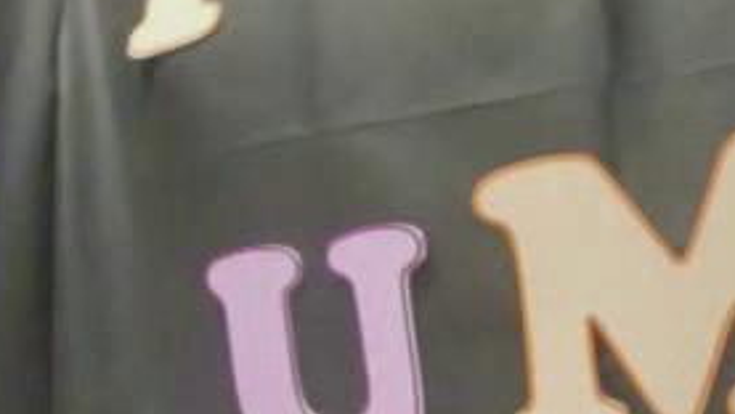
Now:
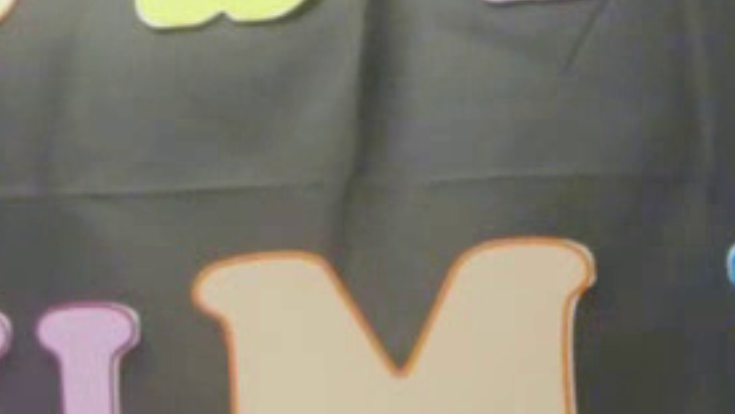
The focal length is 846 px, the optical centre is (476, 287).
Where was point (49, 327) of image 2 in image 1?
[338, 254]
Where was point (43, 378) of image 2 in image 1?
[338, 302]
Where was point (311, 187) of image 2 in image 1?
[573, 90]
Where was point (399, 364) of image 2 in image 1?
[679, 252]
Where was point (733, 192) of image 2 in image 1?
out of view
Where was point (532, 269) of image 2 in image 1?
out of view
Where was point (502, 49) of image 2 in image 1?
out of view
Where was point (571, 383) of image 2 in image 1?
out of view
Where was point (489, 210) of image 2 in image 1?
out of view
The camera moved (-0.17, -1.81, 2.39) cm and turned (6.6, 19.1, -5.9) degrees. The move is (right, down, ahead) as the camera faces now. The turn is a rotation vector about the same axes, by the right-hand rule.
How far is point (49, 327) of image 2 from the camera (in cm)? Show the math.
Same point in image 1: (338, 254)
Lens distortion: too large to triangulate
Estimated depth: about 77.9 cm
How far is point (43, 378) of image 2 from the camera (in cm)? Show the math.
Same point in image 1: (338, 302)
Lens distortion: too large to triangulate
Estimated depth: about 77.3 cm
